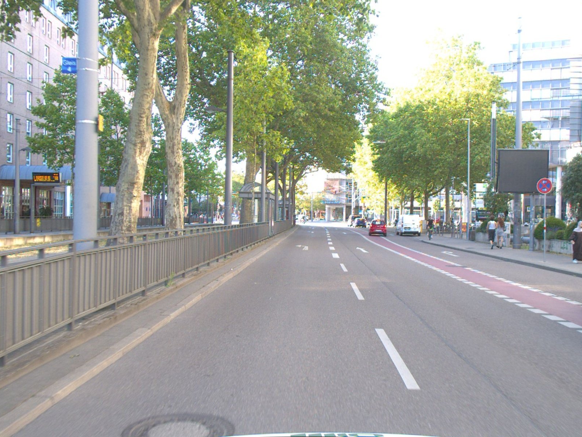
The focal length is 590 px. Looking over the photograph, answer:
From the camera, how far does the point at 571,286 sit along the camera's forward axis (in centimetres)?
1540

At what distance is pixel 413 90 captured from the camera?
65.6 meters

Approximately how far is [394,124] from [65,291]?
64265 mm

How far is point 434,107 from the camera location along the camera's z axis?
5899cm

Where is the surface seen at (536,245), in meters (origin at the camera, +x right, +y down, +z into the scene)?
(12.79, 1.35, 30.26)

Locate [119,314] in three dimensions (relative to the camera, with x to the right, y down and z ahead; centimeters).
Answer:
(-231, 123, 801)

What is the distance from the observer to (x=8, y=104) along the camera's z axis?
5651 centimetres

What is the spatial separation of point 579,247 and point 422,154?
38.5 meters

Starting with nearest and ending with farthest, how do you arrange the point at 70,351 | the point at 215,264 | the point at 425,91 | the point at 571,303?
the point at 70,351 < the point at 571,303 < the point at 215,264 < the point at 425,91

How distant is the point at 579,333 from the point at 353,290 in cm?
534

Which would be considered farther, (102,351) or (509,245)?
(509,245)

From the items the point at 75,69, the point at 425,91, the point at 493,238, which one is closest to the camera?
the point at 75,69

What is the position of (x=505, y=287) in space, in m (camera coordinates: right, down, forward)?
(5.32, 1.64, 14.47)

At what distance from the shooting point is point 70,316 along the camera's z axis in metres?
6.41

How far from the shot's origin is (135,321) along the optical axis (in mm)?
8180

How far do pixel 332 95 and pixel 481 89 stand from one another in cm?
2493

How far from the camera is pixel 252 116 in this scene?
3167 centimetres

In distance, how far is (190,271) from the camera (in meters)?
12.6

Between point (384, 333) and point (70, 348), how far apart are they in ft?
13.8

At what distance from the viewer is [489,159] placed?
58576 mm

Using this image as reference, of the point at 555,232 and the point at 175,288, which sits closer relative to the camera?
the point at 175,288

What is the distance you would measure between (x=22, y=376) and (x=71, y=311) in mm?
1278

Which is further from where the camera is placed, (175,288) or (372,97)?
(372,97)
